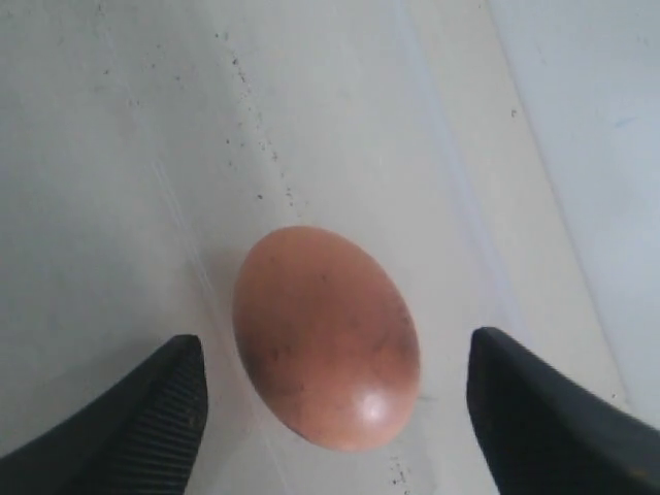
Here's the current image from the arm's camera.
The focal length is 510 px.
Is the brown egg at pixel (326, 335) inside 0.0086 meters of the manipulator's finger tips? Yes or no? No
